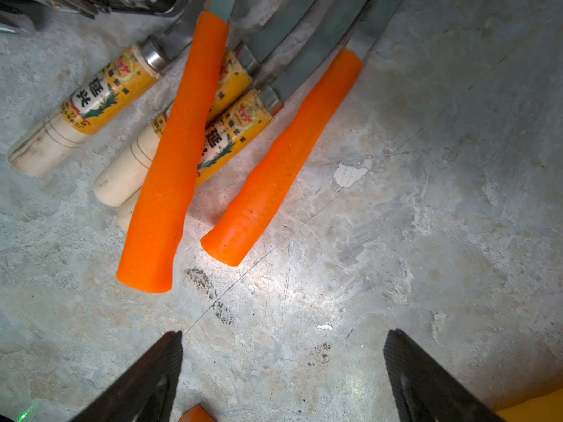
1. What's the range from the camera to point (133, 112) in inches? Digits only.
6.4
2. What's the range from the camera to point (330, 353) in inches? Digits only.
7.6
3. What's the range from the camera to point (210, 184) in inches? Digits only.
6.6
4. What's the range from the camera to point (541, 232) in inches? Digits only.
5.7
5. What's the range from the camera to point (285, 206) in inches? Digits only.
6.5
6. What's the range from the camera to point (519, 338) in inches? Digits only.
6.5
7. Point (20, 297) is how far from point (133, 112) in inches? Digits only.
8.7
